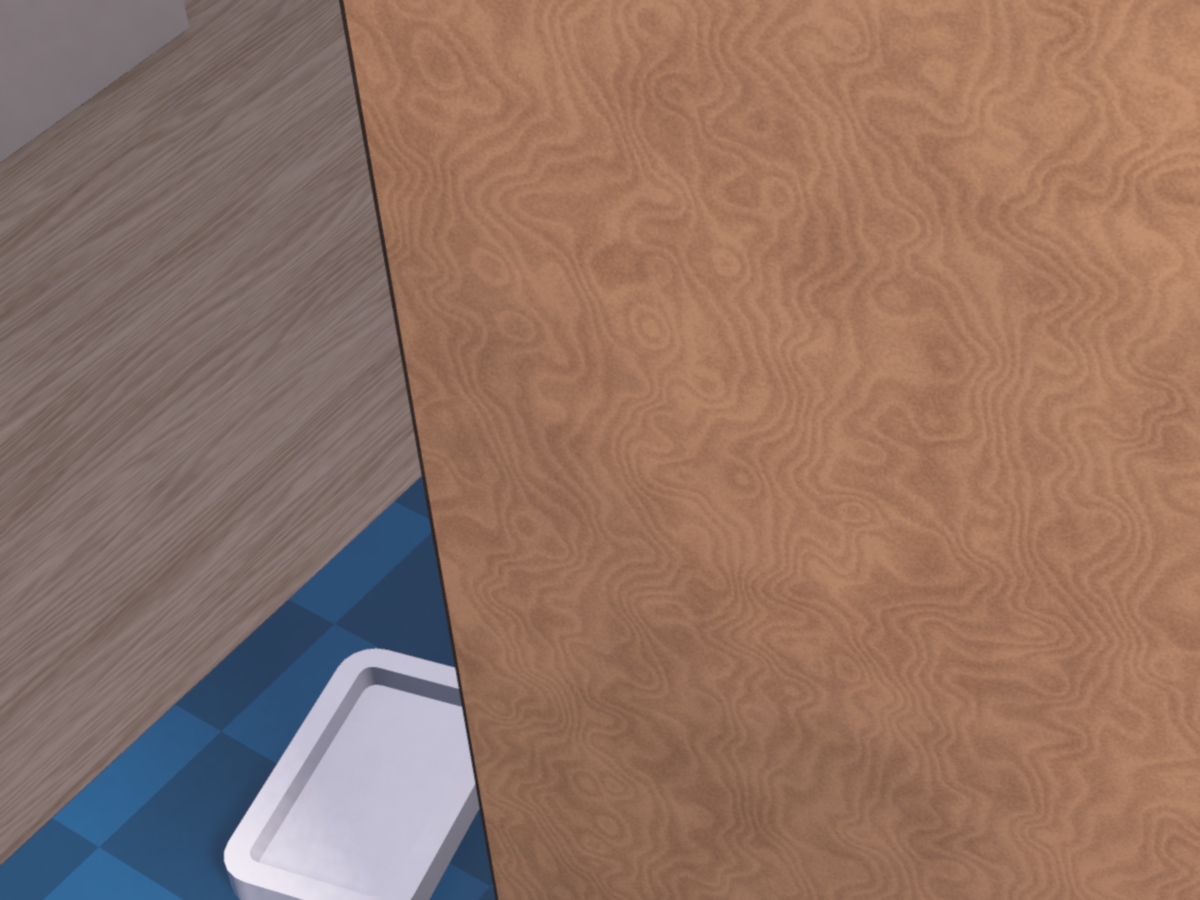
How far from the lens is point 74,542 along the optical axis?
1847 mm

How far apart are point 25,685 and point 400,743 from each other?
0.98 m

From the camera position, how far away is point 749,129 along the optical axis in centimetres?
40.5

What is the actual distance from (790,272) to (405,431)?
58.92 inches

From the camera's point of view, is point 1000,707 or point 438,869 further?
point 438,869

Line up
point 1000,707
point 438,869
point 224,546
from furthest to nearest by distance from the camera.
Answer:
point 224,546 → point 438,869 → point 1000,707

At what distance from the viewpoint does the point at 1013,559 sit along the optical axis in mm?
444

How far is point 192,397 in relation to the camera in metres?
1.96

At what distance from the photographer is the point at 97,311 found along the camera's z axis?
6.696 ft

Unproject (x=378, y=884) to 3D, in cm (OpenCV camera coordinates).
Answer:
(-6.9, 13.5, 78.3)

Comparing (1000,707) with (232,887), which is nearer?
(1000,707)

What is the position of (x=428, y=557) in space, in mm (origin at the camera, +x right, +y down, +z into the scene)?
(-61, 38, 889)

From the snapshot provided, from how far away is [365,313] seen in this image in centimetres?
201.3

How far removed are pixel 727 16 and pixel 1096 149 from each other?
61mm

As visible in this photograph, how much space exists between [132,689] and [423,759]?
95.8 cm

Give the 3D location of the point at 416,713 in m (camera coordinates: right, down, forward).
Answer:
(-0.061, 0.087, 0.833)

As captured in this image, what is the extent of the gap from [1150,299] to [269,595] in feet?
4.73

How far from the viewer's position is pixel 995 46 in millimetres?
373

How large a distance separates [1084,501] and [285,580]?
1411 millimetres

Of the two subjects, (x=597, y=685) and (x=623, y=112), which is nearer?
(x=623, y=112)

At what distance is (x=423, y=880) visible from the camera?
773 mm

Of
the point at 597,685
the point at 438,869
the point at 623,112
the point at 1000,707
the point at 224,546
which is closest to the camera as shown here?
the point at 623,112

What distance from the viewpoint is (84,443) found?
75.80 inches
